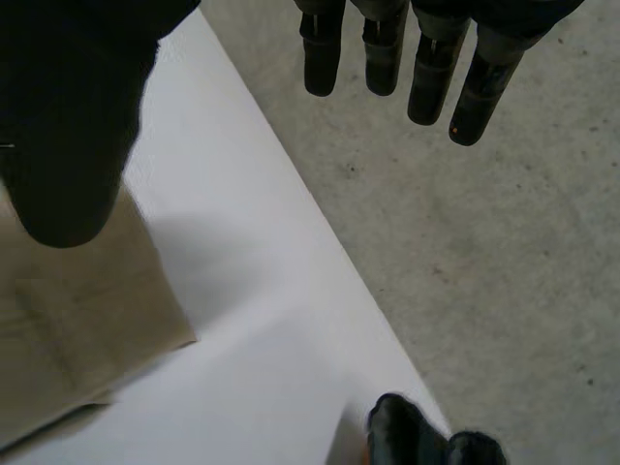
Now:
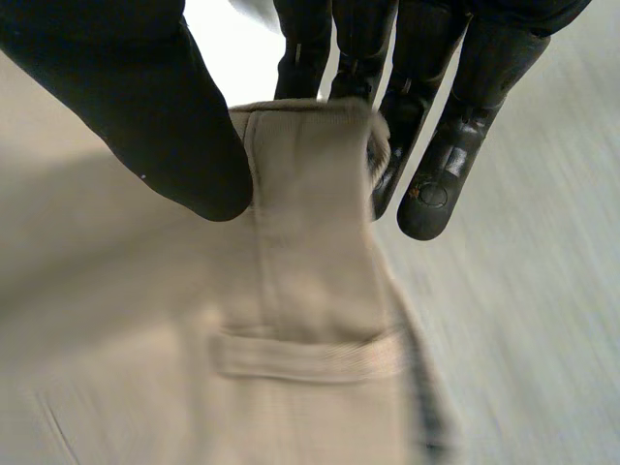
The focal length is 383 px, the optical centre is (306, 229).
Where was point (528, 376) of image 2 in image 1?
[450, 204]
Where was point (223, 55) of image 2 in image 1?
out of view
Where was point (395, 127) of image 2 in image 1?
moved
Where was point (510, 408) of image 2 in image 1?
[439, 239]
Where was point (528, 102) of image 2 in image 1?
out of view
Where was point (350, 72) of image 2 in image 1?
moved
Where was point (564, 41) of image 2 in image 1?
out of view
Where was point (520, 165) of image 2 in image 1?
out of view
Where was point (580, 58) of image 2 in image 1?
out of view
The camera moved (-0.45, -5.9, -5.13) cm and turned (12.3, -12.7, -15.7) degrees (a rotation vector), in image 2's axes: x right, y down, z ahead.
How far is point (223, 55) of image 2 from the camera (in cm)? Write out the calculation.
In image 1: out of view, so can't triangulate
Estimated depth ≈ 47.6 cm
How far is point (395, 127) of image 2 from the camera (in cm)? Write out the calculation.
In image 1: it moved, so can't triangulate
Estimated depth ≈ 13.1 cm
